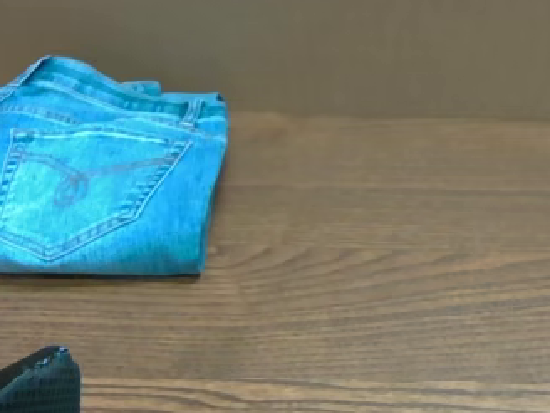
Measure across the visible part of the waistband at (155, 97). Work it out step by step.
Real span ≈ 19.4 cm
Edge pixels: (29, 67), (224, 114)
Apparent span = √((224 − 29)² + (114 − 67)²) = 201 px
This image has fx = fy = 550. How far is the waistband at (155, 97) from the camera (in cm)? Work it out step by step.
Depth = focal length × real span ÷ apparent span = 550 × 19.4 ÷ 201 = 53.1 cm
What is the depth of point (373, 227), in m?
0.430
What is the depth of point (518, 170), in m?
0.520
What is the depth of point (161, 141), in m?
0.451
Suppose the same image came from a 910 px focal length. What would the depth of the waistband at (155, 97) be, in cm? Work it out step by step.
Depth = focal length × real span ÷ apparent span = 910 × 19.4 ÷ 201 = 87.8 cm
